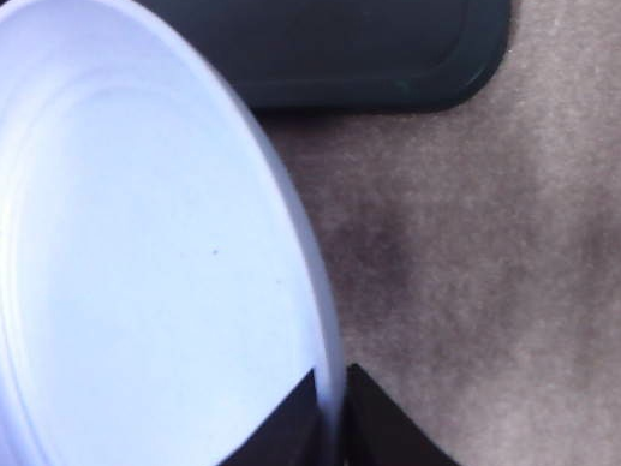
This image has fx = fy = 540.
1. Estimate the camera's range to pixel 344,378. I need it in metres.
Roughly 0.10 m from the viewpoint.
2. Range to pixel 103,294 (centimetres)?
Somewhere near 18 cm.
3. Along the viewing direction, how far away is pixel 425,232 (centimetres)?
The camera is 18 cm from pixel 425,232.
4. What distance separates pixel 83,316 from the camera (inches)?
About 8 in.
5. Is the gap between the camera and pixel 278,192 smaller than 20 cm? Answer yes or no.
Yes.
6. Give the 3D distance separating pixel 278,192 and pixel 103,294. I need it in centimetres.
approx 11 cm
